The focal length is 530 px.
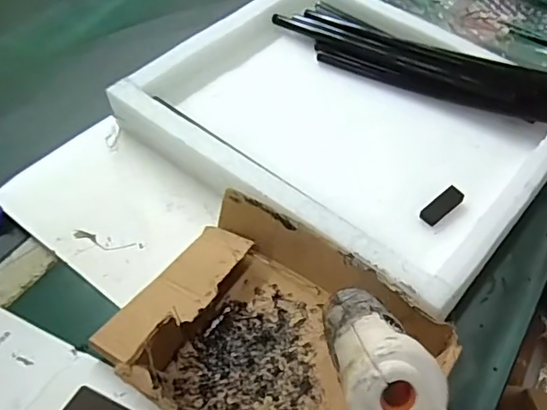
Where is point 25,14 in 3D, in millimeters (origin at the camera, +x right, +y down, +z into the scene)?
(-262, -205, 652)

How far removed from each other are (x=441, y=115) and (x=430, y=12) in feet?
0.514

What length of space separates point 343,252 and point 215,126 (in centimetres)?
19.1

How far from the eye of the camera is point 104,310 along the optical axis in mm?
417

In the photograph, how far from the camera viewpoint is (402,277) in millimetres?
365

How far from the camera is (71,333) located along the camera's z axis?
0.409m

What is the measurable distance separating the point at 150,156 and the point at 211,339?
0.614 ft

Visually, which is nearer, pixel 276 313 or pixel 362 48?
pixel 276 313

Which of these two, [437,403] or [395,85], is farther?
[395,85]

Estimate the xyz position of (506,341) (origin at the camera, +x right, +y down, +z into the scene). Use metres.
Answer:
(0.177, 0.104, 0.372)

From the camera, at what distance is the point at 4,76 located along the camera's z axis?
0.582 metres

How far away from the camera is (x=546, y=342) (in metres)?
0.788

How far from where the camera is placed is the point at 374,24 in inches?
22.12

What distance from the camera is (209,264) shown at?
1.360 feet

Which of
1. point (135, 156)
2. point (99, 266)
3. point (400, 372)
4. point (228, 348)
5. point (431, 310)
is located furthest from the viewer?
point (135, 156)

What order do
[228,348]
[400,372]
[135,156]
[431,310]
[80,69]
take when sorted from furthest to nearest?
[80,69], [135,156], [228,348], [431,310], [400,372]

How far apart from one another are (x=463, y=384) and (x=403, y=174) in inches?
7.89

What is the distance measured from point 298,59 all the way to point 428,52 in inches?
5.21

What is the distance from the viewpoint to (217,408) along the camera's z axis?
36.3cm

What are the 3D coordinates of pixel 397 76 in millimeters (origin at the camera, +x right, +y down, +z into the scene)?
(126, -129, 526)

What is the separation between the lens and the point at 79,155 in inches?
19.98

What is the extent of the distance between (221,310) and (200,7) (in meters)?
0.407

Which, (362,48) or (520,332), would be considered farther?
(362,48)
